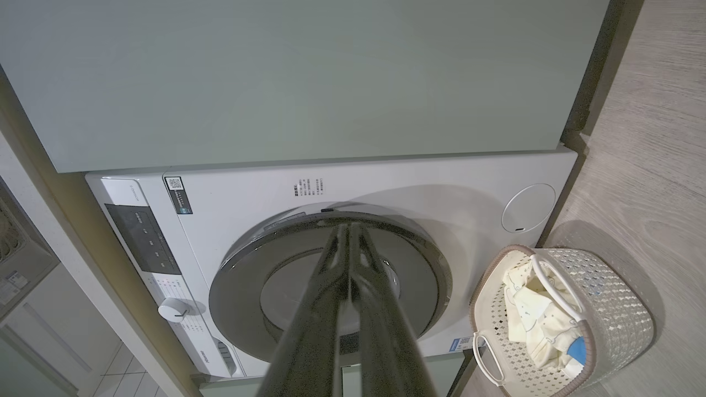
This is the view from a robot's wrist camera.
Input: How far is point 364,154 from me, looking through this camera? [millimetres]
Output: 403 millimetres
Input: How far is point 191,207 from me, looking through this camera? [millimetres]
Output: 426 millimetres
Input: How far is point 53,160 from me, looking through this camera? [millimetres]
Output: 362 millimetres
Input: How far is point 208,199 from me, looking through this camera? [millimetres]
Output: 417 millimetres
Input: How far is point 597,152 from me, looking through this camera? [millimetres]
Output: 455 millimetres
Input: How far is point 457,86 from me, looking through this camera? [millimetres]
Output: 372 millimetres
